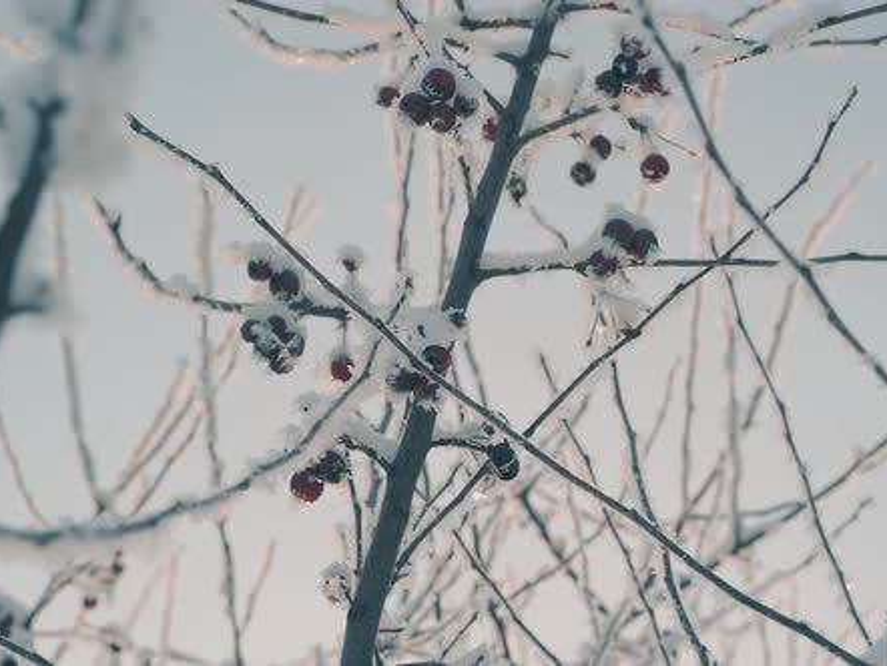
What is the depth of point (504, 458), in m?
2.119
